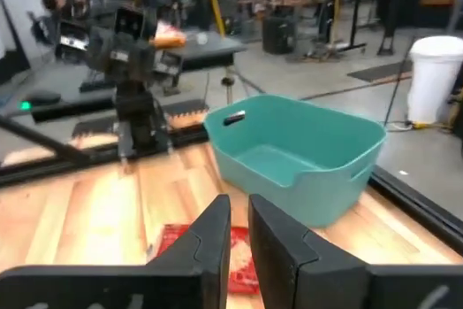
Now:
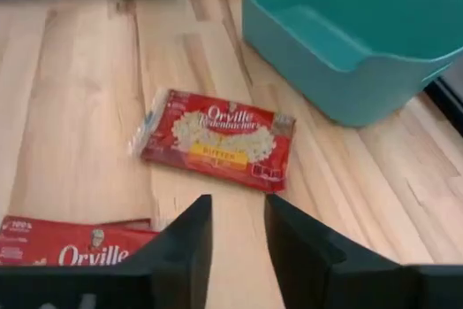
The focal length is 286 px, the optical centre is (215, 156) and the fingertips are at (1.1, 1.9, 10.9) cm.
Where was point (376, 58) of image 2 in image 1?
[304, 174]
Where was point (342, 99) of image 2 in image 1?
[297, 207]
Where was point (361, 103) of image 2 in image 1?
[312, 206]
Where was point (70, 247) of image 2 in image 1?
out of view
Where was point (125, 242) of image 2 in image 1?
out of view
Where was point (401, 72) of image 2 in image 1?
[331, 179]
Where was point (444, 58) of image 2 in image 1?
[353, 163]
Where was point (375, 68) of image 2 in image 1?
[308, 180]
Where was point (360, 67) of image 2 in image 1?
[297, 181]
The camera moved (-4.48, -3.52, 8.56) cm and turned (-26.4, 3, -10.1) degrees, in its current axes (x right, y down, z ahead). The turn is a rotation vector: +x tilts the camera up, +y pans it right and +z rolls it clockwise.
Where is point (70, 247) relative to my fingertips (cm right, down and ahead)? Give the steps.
Same point in image 1: out of view, so can't triangulate
Depth: about 23.0 cm
Right of the camera: about -11.8 cm
Down from the camera: about 7.4 cm
Offset = (right, down, depth) - fingertips = (-11.8, 7.4, 23.0) - (1.1, 1.9, 10.9) = (-12.9, 5.5, 12.1) cm
Between the fingers? no
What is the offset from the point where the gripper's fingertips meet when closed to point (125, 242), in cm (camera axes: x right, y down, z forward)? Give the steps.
Same point in image 1: out of view, so can't triangulate
Depth: about 23.4 cm
Right of the camera = (x - centre x) * depth / focal length = (125 - 215) * 23.4 / 286 = -7.4 cm
Down from the camera = (y - centre y) * depth / focal length = (242 - 156) * 23.4 / 286 = 7.0 cm
Offset = (right, down, depth) - fingertips = (-7.4, 7.0, 23.4) - (1.1, 1.9, 10.9) = (-8.5, 5.1, 12.5) cm
Between the fingers? no
